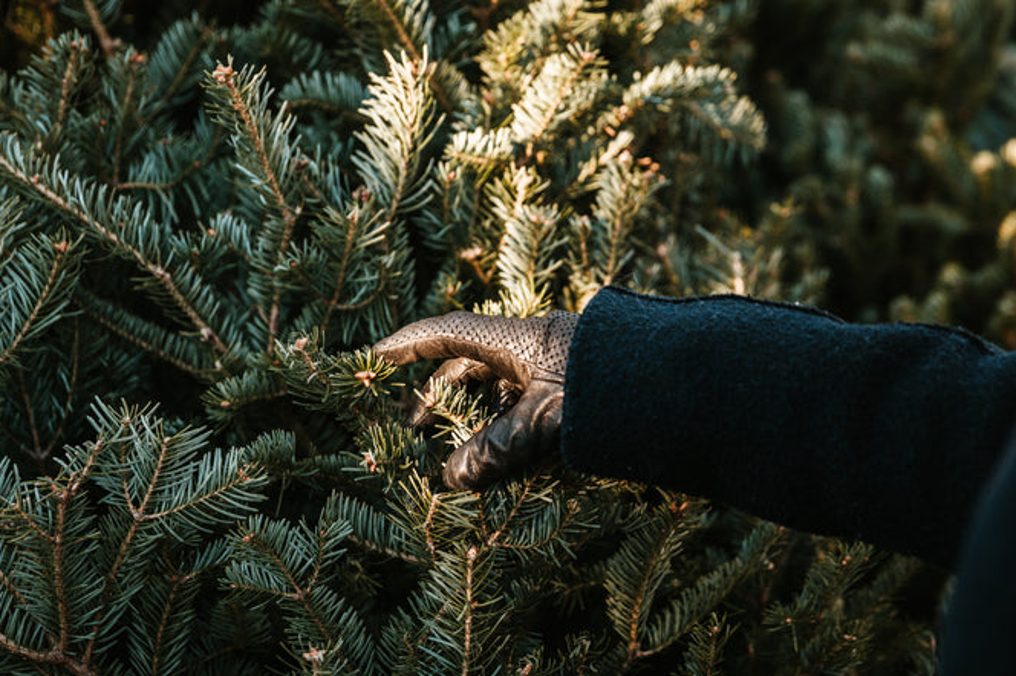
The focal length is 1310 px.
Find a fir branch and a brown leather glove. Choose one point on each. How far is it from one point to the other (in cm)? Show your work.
Fir branch: pixel (106, 230), depth ≈ 89.7 cm
Brown leather glove: pixel (504, 361), depth ≈ 87.8 cm
Gap in the image plane ≈ 28.6 cm
Depth gap = 89.7 - 87.8 = 1.9 cm
Total distance = √(gap in the image plane² + depth gap²) = √(28.6² + 1.9²) = 28.7 cm
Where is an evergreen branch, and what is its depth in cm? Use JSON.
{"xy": [265, 175], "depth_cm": 91.1}
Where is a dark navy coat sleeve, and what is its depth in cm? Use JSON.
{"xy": [793, 413], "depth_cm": 79.3}
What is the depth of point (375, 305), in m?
0.95
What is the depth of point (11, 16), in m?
1.17
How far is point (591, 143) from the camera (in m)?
1.06
